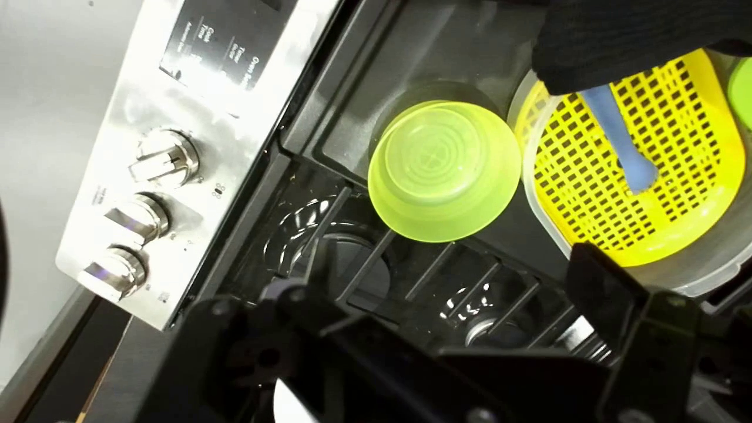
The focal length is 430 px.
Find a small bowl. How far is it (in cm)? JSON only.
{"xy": [443, 171], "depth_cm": 37.0}
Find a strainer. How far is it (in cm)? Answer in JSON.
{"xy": [675, 158], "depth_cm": 36.6}
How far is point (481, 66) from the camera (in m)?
0.34
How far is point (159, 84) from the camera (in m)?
0.36
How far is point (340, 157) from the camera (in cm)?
37.2
